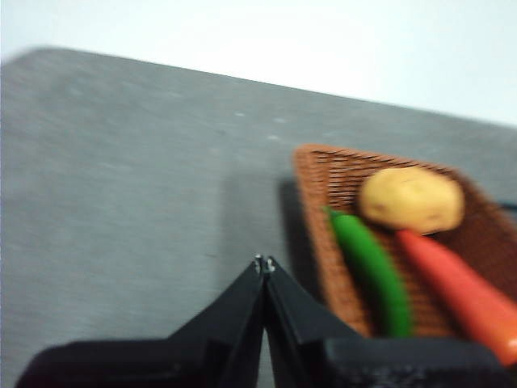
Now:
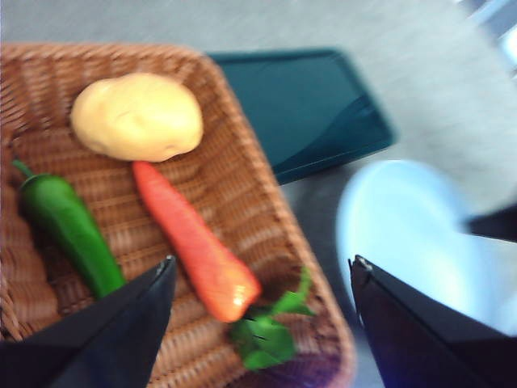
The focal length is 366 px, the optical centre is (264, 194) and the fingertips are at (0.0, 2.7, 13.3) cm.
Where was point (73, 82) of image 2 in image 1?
[360, 176]
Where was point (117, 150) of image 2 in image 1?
[392, 214]
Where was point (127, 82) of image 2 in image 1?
[404, 169]
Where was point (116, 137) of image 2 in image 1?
[397, 198]
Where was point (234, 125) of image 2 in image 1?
[489, 211]
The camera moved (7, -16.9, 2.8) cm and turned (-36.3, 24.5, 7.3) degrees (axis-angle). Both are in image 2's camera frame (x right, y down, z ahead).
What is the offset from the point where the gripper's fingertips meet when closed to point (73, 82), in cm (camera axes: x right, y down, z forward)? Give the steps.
In image 1: (360, 176)
Lens distortion: small
Without the rotation = (360, 176) rotated by (36.3, -24.5, -7.3) degrees = (177, -109)
Shift in y = -109 - 82 = -191 px
Pixels from centre = -109 - 194 = -303 px
Depth = (focal length · move down - pixels from centre · move ahead) / shift = (366 · (-16.9) - (-303) · 2.8) / (-191) = (-6185.4 - (-848.4)) / (-191) = -5337 / (-191) = 27.9 cm
Right of the camera = (x - centre x) · depth / focal length = (73 - 264) · 27.9 / 366 = -14.6 cm
Down from the camera = (y - centre y) · depth / focal length = (82 - 194) · 27.9 / 366 = -8.5 cm
From the fingertips = (right, down, depth) - fingertips = (-14.6, -8.5, 27.9) - (0.0, 2.7, 13.3) = (-14.6, -11.2, 14.6) cm
Between the fingers? no
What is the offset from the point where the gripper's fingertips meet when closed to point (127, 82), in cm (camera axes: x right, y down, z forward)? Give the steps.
In image 1: (404, 169)
Lens distortion: small
Without the rotation = (404, 169) rotated by (36.3, -24.5, -7.3) degrees = (229, -118)
Shift in y = -118 - 82 = -200 px
Pixels from centre = -118 - 194 = -312 px
Depth = (focal length · move down - pixels from centre · move ahead) / shift = (366 · (-16.9) - (-312) · 2.8) / (-200) = (-6185.4 - (-873.6)) / (-200) = -5311.8 / (-200) = 26.6 cm
Right of the camera = (x - centre x) · depth / focal length = (127 - 264) · 26.6 / 366 = -10.0 cm
Down from the camera = (y - centre y) · depth / focal length = (82 - 194) · 26.6 / 366 = -8.1 cm
From the fingertips = (right, down, depth) - fingertips = (-10.0, -8.1, 26.6) - (0.0, 2.7, 13.3) = (-10.0, -10.8, 13.3) cm
Between the fingers? no
